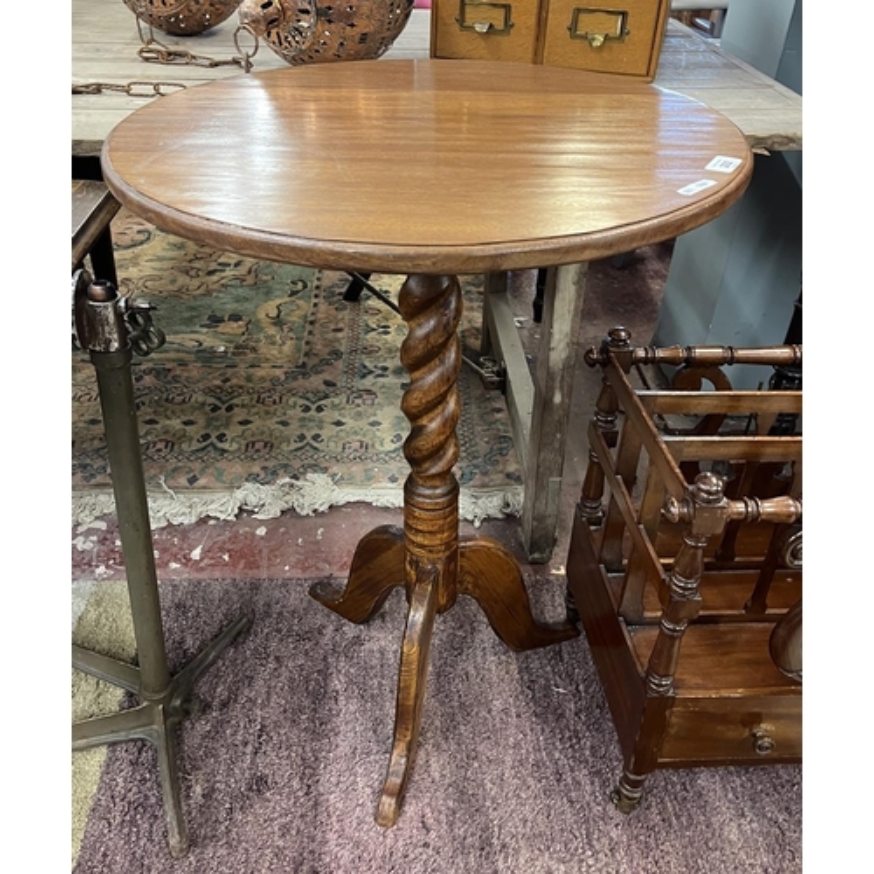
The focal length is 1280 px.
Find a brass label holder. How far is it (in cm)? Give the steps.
Pixel: (598, 25)
Edges: (568, 25), (626, 27)
Apparent size = √((626 − 568)² + (27 − 25)²) = 58 px
Physical size ≈ 7.2 cm
Depth = focal length × physical size ÷ apparent size = 1280 × 7.2 ÷ 58 = 158.9 cm
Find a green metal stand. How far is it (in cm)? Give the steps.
Pixel: (137, 554)
Edges: (100, 282), (173, 853)
Apparent size = √((173 − 100)² + (853 − 282)²) = 576 px
Physical size ≈ 65.4 cm
Depth = focal length × physical size ÷ apparent size = 1280 × 65.4 ÷ 576 = 145.3 cm
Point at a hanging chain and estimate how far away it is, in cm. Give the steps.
Pixel: (170, 58)
Edges: (74, 90), (257, 42)
Apparent size = √((257 − 74)² + (90 − 42)²) = 189 px
Physical size ≈ 26.5 cm
Depth = focal length × physical size ÷ apparent size = 1280 × 26.5 ÷ 189 = 179.5 cm
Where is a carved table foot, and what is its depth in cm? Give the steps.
Pixel: (504, 596)
Edges: (462, 541), (546, 645)
Apparent size = √((546 − 462)² + (645 − 541)²) = 134 px
Physical size ≈ 17.1 cm
Depth = focal length × physical size ÷ apparent size = 1280 × 17.1 ÷ 134 = 163.3 cm
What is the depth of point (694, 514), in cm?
127.3
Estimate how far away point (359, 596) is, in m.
1.70
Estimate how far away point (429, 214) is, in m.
1.17
